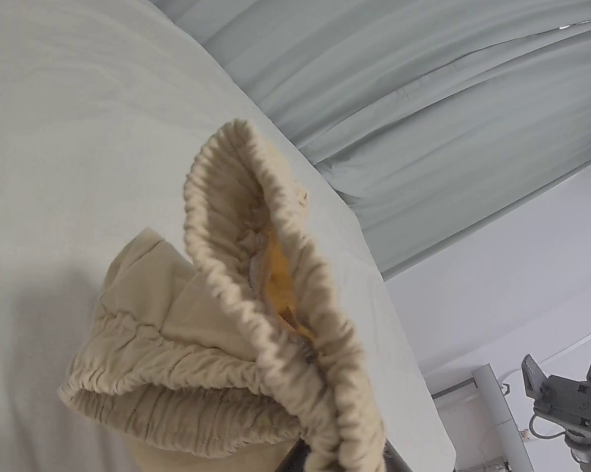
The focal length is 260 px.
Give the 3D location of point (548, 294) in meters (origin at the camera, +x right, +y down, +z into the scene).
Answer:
(1.944, 0.350, 1.451)

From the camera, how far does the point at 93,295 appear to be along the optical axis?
0.603 ft

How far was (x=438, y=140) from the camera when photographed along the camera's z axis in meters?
1.317

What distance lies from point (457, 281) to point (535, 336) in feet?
3.135

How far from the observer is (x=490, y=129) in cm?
126.4

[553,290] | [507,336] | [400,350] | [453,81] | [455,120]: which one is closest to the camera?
[400,350]

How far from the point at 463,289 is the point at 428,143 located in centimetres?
121.8

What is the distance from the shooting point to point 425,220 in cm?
175.4

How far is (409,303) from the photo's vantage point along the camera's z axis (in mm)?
2004

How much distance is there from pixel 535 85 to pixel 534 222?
1134mm

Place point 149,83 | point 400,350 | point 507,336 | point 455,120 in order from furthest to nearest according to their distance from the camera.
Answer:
point 507,336, point 455,120, point 400,350, point 149,83

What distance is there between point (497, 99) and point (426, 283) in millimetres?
1439

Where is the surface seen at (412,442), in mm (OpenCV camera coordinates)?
(275, 491, 471)

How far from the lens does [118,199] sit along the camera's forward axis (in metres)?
0.258

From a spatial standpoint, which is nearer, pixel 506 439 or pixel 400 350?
pixel 400 350

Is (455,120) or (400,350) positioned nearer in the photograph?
(400,350)

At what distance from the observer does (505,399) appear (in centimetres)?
143.1

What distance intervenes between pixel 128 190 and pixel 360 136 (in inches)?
46.39

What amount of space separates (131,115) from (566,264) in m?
2.571

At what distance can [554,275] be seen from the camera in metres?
1.461

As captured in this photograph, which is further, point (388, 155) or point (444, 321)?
point (444, 321)

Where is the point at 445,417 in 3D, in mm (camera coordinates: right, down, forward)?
(1356, 1626, 1789)

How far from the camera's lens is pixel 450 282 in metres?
1.882
